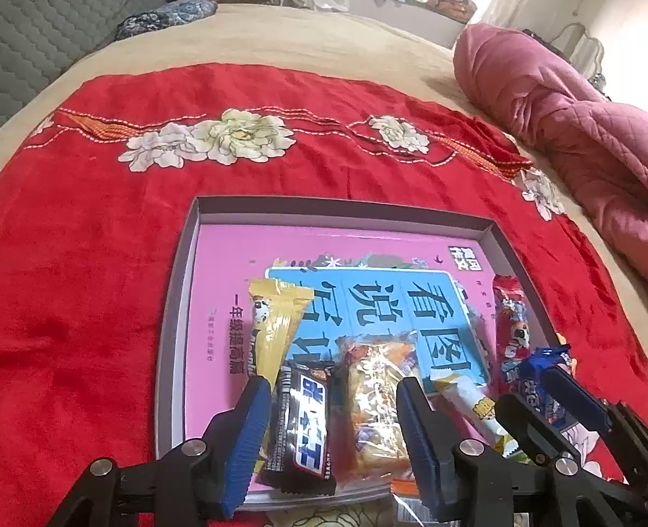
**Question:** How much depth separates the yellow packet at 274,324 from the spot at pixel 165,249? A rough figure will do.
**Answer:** 0.07 m

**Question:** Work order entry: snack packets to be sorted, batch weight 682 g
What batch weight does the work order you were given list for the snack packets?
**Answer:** 682 g

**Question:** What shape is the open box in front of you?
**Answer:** Rectangular

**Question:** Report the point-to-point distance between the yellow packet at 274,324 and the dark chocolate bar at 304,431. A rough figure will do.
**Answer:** 0.06 m

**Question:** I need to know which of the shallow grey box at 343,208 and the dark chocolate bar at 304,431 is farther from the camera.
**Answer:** the shallow grey box

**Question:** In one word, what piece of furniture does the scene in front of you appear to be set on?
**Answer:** Bed

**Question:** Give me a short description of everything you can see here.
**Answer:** A shallow grey box with a pink and blue printed bottom lies on a red cloth decorated with pale flowers, and several wrapped snacks are in and around it. Black gripper jaws with blue pads reach in from the bottom of the view, and a pink quilted cover is bunched up at the upper right.

